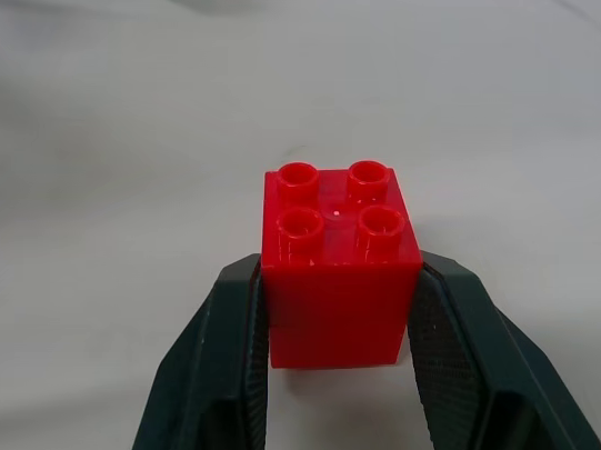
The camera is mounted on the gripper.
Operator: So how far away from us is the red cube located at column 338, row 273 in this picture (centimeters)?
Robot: I'd say 8.1cm.
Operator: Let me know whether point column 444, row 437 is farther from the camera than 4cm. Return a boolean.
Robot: True
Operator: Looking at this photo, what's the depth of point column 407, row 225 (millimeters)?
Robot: The depth is 88mm.
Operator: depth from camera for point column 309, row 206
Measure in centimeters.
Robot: Point column 309, row 206 sits about 9.2cm away.
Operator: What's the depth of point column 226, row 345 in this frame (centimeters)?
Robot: Depth: 6.4cm.
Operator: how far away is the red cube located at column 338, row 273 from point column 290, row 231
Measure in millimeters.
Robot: They're about 12mm apart.
